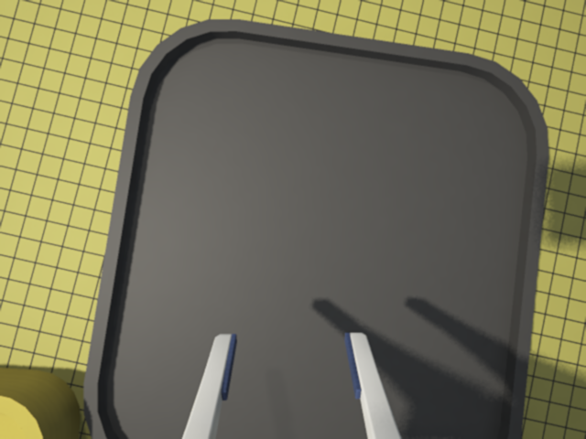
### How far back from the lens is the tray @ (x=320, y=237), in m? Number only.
0.187

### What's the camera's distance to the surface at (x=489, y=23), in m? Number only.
0.199

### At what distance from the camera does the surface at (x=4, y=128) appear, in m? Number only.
0.188

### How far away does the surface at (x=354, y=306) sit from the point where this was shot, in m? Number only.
0.186

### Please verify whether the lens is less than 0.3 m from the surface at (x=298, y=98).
yep

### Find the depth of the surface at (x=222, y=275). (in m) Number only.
0.185

